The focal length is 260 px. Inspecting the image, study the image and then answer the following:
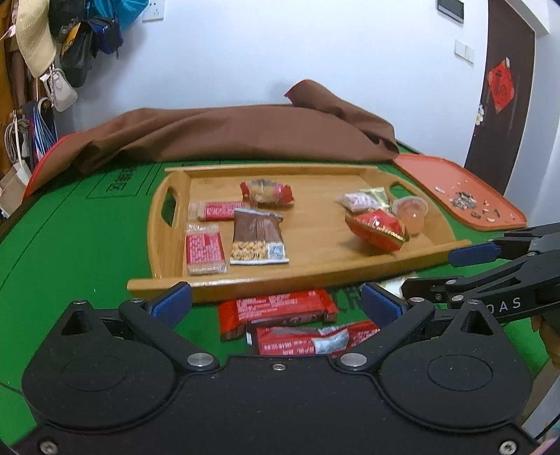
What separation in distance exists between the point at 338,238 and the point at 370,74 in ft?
3.193

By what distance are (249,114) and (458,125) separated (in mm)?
1260

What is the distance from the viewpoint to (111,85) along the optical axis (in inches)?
30.14

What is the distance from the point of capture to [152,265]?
19.4 centimetres

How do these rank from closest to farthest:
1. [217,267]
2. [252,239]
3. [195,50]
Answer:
[217,267] < [252,239] < [195,50]

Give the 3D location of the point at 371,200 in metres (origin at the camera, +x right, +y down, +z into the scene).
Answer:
(0.119, -0.026, 0.321)

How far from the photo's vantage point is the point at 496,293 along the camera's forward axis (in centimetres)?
9.8

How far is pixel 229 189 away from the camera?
1.186ft

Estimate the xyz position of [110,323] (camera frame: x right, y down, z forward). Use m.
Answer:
(-0.064, 0.039, 0.078)

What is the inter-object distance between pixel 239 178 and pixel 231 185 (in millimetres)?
28

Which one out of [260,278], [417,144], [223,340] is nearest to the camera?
[223,340]

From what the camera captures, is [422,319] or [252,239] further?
[252,239]

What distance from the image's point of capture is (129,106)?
2.730 feet

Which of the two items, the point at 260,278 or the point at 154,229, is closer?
the point at 260,278

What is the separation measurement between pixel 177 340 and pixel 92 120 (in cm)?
114.0

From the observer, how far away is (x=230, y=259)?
23.3 cm

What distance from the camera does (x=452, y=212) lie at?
0.379 meters

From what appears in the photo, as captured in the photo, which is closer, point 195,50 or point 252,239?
point 252,239

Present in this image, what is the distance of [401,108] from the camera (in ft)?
3.424

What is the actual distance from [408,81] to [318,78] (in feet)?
1.466

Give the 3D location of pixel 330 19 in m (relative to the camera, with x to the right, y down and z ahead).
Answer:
(0.205, -0.794, 0.790)

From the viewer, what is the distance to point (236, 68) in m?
0.851

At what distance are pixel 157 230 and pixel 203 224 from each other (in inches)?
2.61
